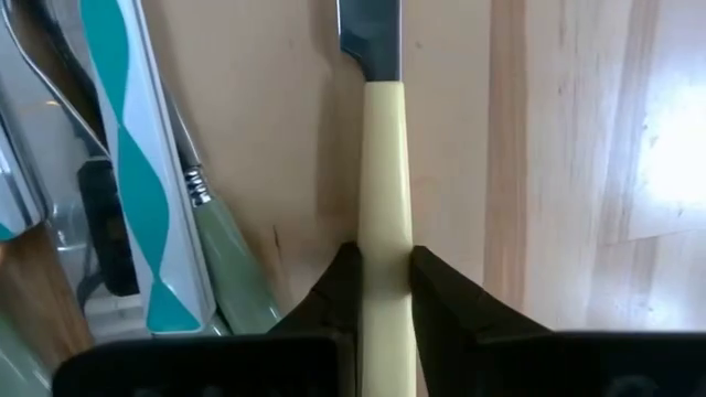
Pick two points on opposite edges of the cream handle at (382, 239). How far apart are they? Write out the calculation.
True span ~ 1.4 cm
Endpoints: (359, 239), (411, 239)
Apparent span = 411 - 359 = 52 px
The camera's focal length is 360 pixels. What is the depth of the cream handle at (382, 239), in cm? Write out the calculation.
Depth = focal length * true span / apparent span = 360 * 1.4 / 52 = 9.7 cm
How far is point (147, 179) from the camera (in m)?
0.077
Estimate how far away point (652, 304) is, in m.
0.132
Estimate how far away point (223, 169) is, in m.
0.087
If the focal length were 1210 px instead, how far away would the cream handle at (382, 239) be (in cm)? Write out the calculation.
Depth = focal length * true span / apparent span = 1210 * 1.4 / 52 = 32.6 cm
